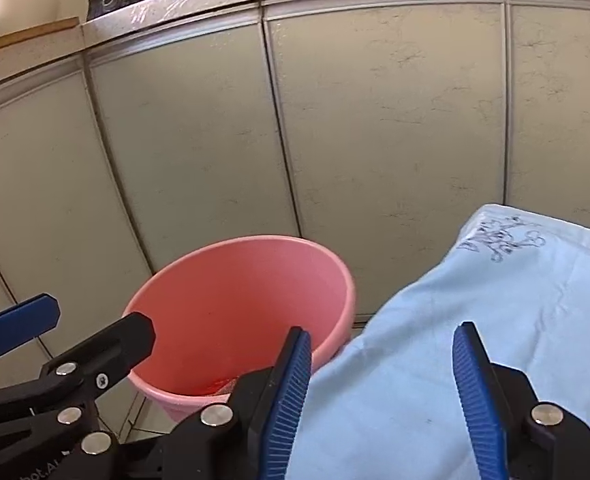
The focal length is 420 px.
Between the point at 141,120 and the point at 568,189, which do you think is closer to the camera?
the point at 568,189

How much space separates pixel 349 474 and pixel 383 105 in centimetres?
57.7

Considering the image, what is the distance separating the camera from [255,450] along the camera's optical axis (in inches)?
2.96

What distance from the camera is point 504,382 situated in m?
0.08

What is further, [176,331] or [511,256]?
[176,331]

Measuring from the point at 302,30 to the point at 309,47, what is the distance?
3.1 centimetres

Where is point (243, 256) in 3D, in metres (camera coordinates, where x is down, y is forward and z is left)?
(0.017, 0.457, 0.057)

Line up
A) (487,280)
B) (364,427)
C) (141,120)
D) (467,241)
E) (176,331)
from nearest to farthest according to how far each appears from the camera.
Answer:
(364,427), (487,280), (467,241), (176,331), (141,120)

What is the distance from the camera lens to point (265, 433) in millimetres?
79

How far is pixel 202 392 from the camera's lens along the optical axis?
1.531 feet

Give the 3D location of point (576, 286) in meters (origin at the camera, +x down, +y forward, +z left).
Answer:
(0.042, 0.296, -0.235)

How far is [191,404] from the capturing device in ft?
0.89

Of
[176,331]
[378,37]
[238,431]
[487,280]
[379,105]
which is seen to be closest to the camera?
[238,431]

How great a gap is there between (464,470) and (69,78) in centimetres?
82.7

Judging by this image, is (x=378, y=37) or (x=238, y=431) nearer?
(x=238, y=431)

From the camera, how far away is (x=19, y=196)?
0.57 m

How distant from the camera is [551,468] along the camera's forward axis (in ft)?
0.18

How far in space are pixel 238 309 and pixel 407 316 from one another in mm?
225

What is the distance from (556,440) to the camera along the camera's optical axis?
2.39 inches

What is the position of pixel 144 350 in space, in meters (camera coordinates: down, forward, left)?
(0.042, 0.154, 0.060)

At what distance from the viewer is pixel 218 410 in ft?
0.28

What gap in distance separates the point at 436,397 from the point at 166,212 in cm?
72.1

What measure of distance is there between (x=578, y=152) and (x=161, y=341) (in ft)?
2.37
